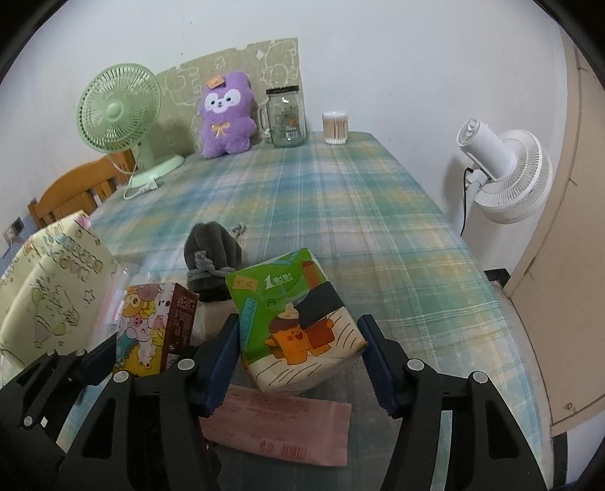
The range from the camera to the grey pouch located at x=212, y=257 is 15.8cm.
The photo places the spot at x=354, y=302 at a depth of 16.8cm.
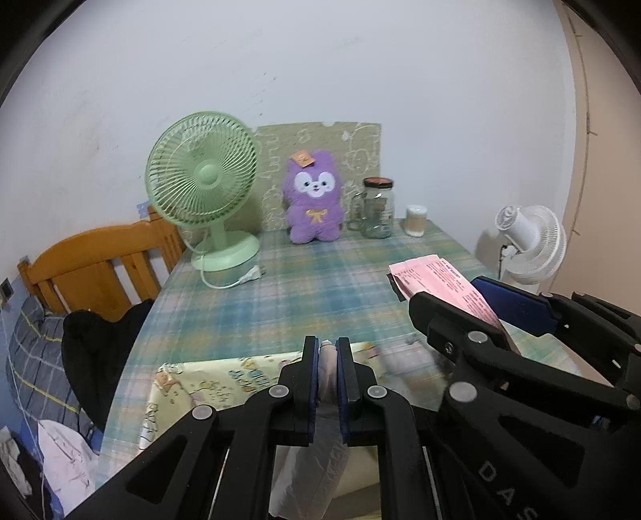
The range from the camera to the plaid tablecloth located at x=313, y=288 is 43.6cm.
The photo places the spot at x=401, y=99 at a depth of 50.2cm.
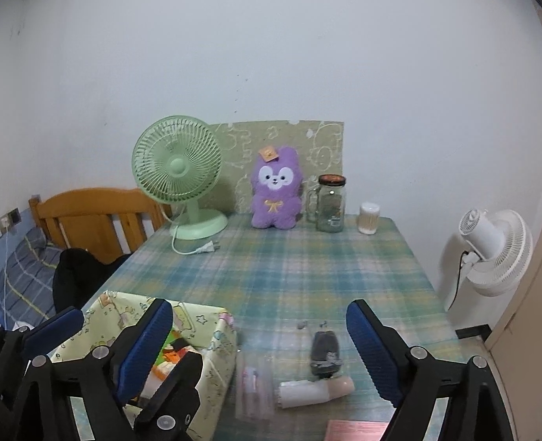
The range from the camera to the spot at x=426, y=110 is 56.0cm.
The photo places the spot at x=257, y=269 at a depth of 50.1cm.
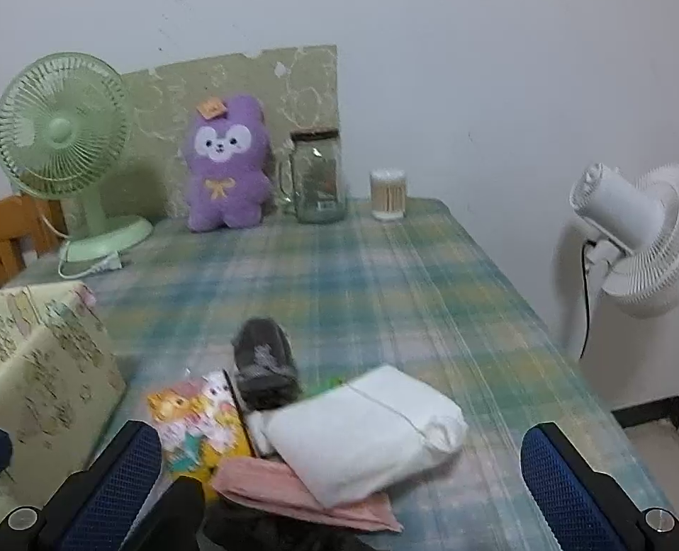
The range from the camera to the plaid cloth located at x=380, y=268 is 50.3cm.
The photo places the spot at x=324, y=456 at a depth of 19.6cm.
